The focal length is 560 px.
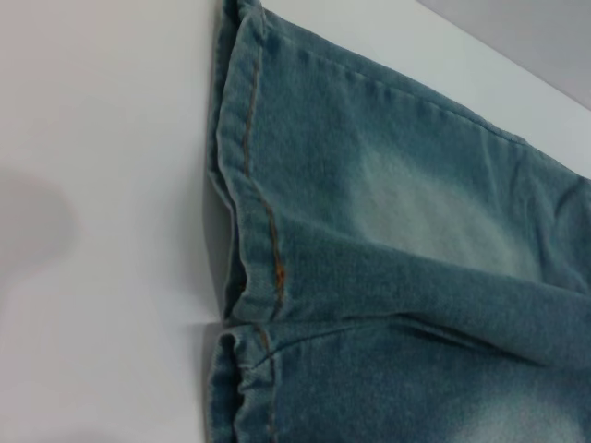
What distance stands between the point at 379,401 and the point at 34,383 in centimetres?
14.0

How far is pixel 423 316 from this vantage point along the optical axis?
250mm

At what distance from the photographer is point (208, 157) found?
0.242 meters

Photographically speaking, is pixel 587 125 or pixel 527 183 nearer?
pixel 527 183

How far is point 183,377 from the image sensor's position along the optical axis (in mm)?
195

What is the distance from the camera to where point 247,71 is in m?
0.275

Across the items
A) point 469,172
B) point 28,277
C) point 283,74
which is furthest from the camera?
point 469,172

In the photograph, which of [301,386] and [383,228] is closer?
[301,386]

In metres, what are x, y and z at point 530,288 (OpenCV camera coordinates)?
(0.122, 0.033, 0.288)

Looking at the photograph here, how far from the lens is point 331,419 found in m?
0.223

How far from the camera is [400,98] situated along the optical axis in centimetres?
35.8

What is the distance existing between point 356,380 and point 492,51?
1.214 feet

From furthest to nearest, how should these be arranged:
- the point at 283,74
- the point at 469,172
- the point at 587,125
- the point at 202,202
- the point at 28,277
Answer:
the point at 587,125
the point at 469,172
the point at 283,74
the point at 202,202
the point at 28,277

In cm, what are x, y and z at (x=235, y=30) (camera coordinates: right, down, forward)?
(-2.7, -9.8, 28.6)

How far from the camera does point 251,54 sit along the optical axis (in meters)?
0.280

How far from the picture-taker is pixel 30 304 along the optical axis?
17.4cm

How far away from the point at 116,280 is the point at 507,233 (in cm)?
28.0

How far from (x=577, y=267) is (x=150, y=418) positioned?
36.0 cm

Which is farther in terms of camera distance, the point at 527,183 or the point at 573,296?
the point at 527,183

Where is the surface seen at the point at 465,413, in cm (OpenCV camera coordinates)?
(8.4, 9.1, 27.2)

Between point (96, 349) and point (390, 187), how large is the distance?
191mm

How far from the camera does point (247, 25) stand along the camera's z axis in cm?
28.2

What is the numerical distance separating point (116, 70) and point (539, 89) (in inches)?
17.17
